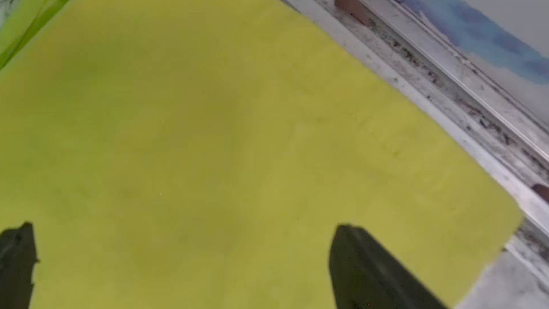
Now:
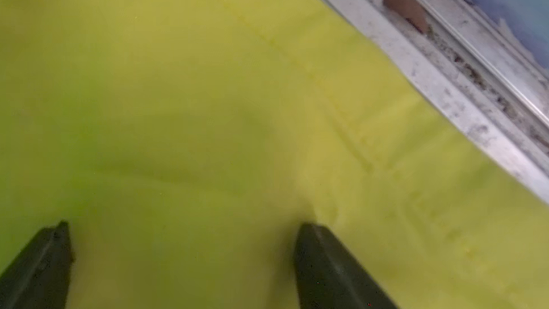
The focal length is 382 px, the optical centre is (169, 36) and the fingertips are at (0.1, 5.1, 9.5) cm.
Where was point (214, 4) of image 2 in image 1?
[204, 3]
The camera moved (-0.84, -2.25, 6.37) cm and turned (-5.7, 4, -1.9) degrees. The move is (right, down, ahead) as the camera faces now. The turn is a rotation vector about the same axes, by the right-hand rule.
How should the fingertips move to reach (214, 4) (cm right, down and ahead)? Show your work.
Match in image 1: (204, 3)
Lens distortion: small
Corrected for the turn = (204, 3) rotated by (5.7, -4, 1.9) degrees = (179, -35)
Shift in y = -35 - 4 = -39 px
Pixels from centre = -35 - 36 = -71 px
Depth = (focal length × move down - pixels from centre × move ahead) / shift = (382 × (-2.25) - (-71) × 6.37) / (-39) = (-859.5 - (-452.27)) / (-39) = -407.23 / (-39) = 10.4 cm
Right of the camera = (x - centre x) × depth / focal length = (214 - 169) × 10.4 / 382 = 1.2 cm
Down from the camera = (y - centre y) × depth / focal length = (4 - 36) × 10.4 / 382 = -0.9 cm
Offset = (right, down, depth) - fingertips = (1.2, -0.9, 10.4) - (0.1, 5.1, 9.5) = (1.1, -6.0, 0.9) cm
Between the fingers? no
